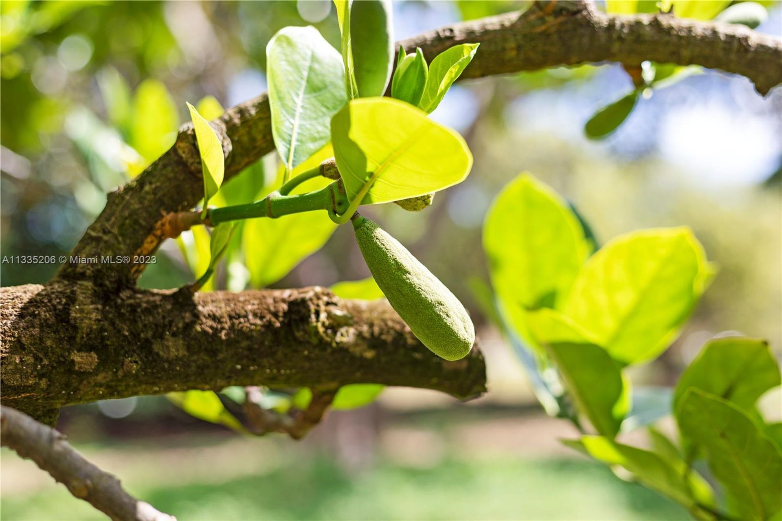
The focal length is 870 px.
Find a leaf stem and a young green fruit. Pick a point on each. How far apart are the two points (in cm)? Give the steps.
Leaf stem: pixel (283, 206), depth: about 33.4 cm
Young green fruit: pixel (415, 293), depth: about 31.1 cm
Difference in the image plane: about 5.9 cm
Depth difference = 33.4 - 31.1 = 2.3 cm
Straight-line distance = sqrt(difference in the image plane^2 + depth difference^2) = sqrt(5.9^2 + 2.3^2) = 6.3 cm
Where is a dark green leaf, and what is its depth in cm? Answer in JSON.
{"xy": [593, 384], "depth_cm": 47.5}
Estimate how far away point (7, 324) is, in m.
0.341
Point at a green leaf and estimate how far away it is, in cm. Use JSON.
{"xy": [640, 292], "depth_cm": 49.1}
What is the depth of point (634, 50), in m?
0.452
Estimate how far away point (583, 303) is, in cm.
50.2
